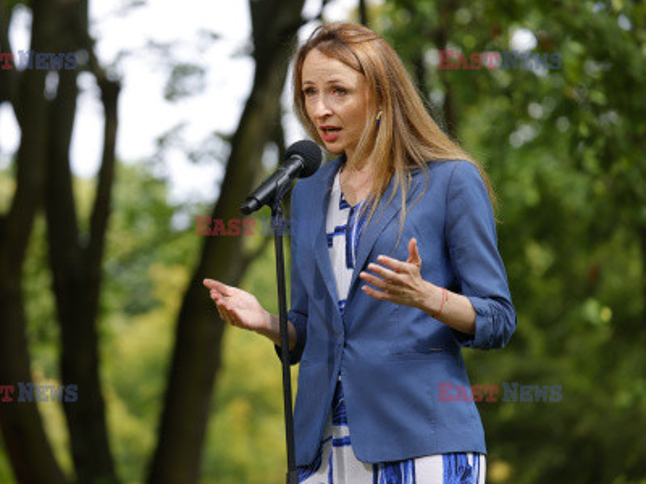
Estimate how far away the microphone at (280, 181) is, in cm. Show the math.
Edge pixels: (309, 139), (246, 215)
Actual size across the line of sight ~ 24.8 cm
Size in pixels = sqrt((309 - 246)**2 + (215 - 139)**2) = 99 px
Focal length ~ 2190 px
Depth = focal length * actual size / size in pixels = 2190 * 24.8 / 99 = 548.6 cm
